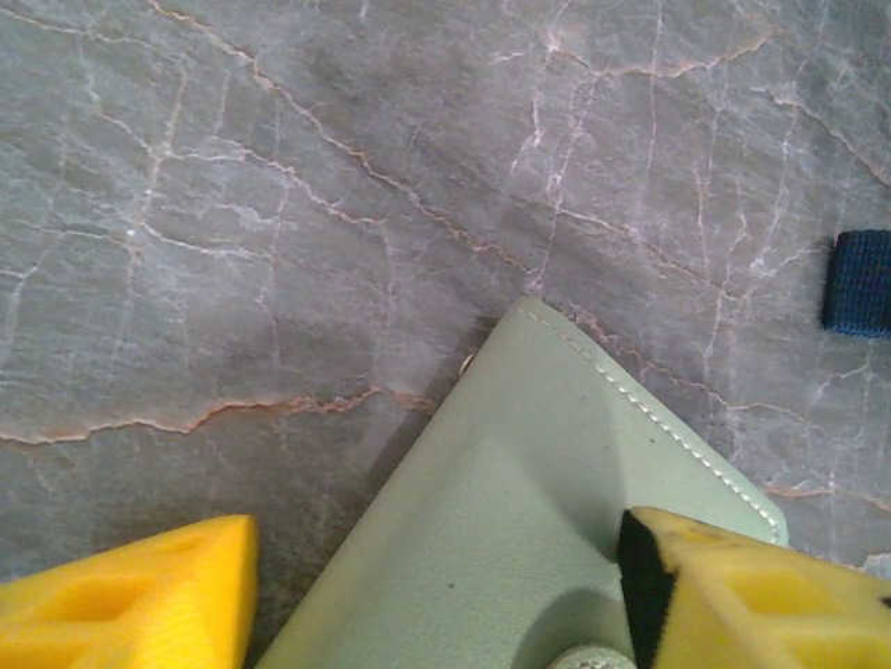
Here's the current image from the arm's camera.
Q1. I need the distance between the fingertips and the pale green wallet near column 557, row 475. (in centimetres)
A1. 2.2 centimetres.

